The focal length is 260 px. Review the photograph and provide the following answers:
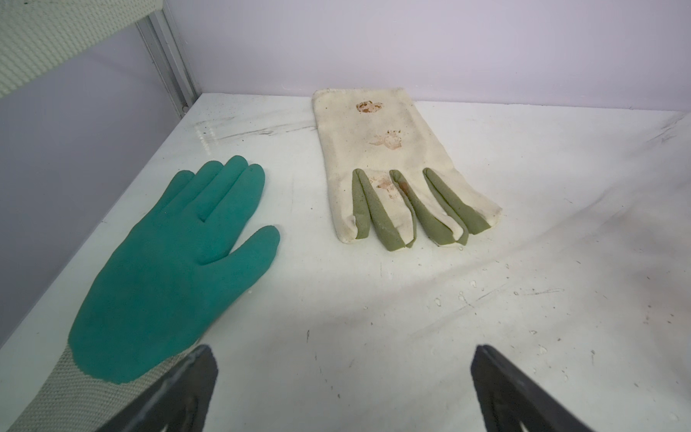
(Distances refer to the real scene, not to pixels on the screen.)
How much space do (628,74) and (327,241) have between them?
483 mm

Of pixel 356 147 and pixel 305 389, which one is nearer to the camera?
pixel 305 389

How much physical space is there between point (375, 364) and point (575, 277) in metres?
0.173

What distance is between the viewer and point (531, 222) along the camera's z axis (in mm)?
237

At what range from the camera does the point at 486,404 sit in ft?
0.288

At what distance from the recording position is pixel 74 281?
20.4 centimetres

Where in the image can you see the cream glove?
(388, 154)

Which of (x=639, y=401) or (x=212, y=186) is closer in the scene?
(x=639, y=401)

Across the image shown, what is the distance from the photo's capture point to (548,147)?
30.6cm

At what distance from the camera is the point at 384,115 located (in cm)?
32.6

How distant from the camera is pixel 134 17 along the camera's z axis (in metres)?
0.166

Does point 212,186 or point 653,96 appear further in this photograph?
point 653,96

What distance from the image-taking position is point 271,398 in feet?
0.516

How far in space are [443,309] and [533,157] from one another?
21.9cm

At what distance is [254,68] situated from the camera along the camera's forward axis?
1.277 feet

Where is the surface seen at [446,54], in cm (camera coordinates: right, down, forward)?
(14.1, -21.0, 35.7)

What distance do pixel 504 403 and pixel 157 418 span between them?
9.7cm

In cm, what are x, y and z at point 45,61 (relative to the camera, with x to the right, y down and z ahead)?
(-13.7, -6.6, 11.9)
